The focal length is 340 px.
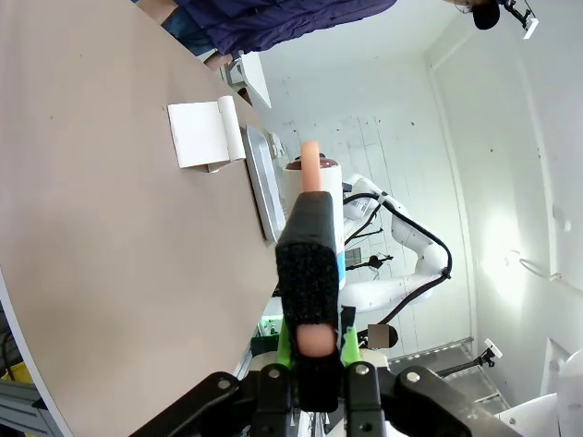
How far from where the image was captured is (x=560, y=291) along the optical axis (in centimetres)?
199.3

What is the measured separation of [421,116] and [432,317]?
8.696 ft

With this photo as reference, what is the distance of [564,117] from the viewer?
1.647 metres

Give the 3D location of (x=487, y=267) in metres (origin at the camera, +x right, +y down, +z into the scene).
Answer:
(2.252, 0.555, 3.379)

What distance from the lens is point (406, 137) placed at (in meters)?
4.019

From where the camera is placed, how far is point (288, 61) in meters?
3.924

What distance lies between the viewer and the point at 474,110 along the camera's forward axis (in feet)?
9.801

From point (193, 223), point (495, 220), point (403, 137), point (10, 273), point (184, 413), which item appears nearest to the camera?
point (184, 413)

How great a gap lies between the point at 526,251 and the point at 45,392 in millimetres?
3264

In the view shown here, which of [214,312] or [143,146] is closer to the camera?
[143,146]

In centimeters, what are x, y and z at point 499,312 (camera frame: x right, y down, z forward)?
(231.1, 103.7, 312.9)

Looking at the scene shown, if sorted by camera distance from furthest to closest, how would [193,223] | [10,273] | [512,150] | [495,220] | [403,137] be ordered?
1. [403,137]
2. [495,220]
3. [512,150]
4. [193,223]
5. [10,273]

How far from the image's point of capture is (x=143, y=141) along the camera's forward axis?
0.392 metres

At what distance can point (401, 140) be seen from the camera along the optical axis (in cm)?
403.5

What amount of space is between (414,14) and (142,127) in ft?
11.536

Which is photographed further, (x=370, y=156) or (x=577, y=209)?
(x=370, y=156)

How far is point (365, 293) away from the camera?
44.15 inches

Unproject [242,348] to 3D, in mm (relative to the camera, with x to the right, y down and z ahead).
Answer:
(-89, 237, 575)

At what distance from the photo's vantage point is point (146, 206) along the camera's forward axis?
37.2 cm

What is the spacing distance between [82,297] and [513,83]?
2.989 metres

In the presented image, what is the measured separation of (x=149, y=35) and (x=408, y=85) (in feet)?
13.634

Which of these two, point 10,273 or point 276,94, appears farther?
point 276,94
